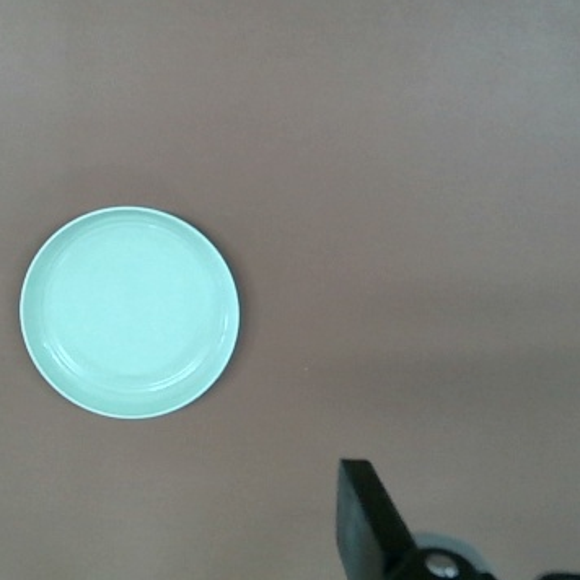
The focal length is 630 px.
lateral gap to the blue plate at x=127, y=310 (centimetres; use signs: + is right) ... -5.2
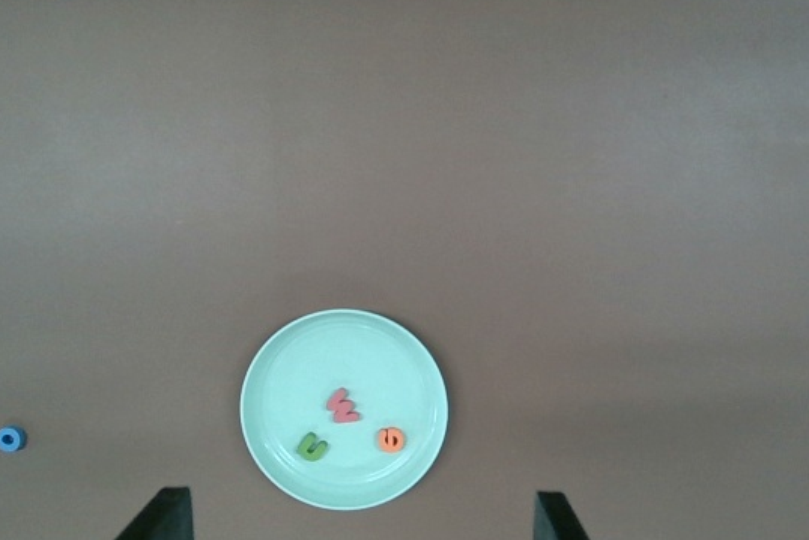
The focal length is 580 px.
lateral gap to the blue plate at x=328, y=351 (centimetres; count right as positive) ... -6.2
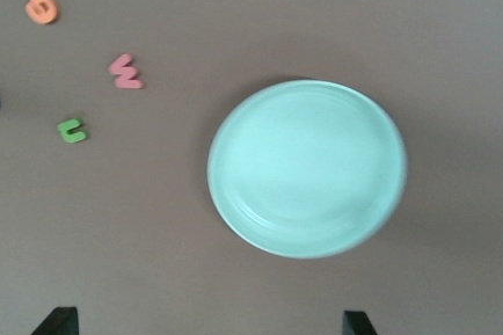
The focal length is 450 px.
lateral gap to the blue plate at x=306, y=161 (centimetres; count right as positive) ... 8.0
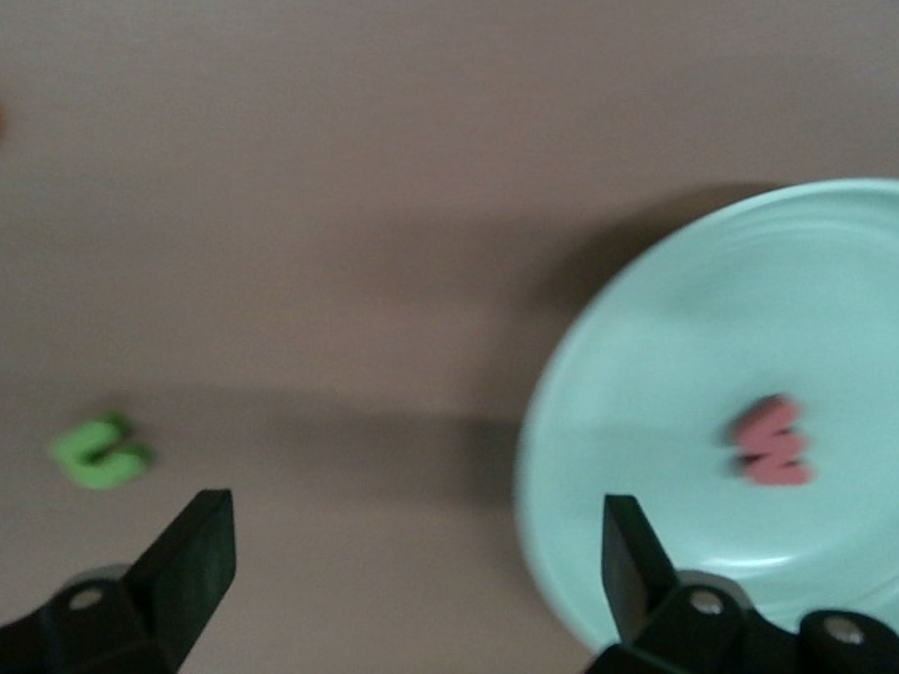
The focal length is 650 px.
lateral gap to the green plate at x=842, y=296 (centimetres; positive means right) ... 14.3
